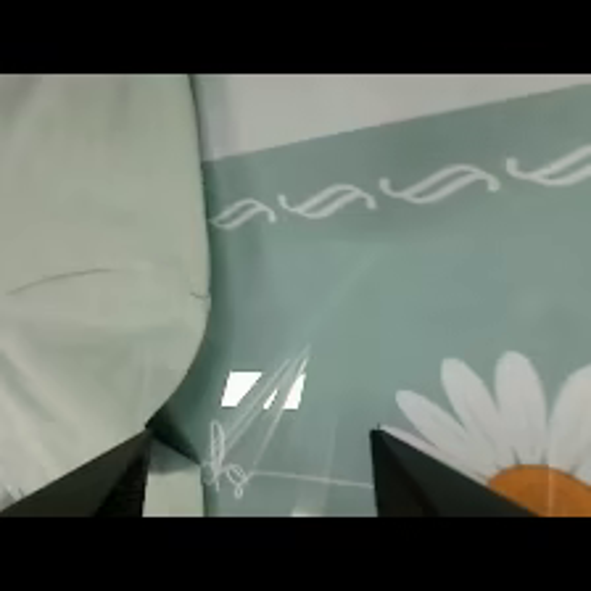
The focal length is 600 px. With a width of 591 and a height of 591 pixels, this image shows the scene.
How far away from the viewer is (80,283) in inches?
10.75

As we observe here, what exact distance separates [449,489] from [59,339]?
0.699 ft

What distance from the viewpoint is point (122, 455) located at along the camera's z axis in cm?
16.9

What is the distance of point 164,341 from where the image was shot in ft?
0.88

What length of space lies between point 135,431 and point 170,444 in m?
0.02

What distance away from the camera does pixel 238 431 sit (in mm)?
276

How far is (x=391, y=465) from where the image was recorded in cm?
17.3

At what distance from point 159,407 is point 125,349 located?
0.113ft

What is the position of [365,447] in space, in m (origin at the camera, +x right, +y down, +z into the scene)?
(0.044, 0.048, 0.245)

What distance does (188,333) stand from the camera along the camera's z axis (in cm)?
25.8

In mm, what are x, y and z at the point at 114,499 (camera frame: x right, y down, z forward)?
(-36, 44, 156)

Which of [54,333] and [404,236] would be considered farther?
[54,333]

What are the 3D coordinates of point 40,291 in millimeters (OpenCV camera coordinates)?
(-102, -17, 287)

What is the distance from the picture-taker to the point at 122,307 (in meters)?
0.27

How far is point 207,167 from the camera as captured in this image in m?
0.21

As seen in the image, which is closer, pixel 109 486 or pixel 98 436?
pixel 109 486

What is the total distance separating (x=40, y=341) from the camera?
307 mm

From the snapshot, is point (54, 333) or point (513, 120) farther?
point (54, 333)

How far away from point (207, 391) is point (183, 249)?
0.228ft

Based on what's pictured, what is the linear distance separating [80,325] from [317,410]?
0.12 metres
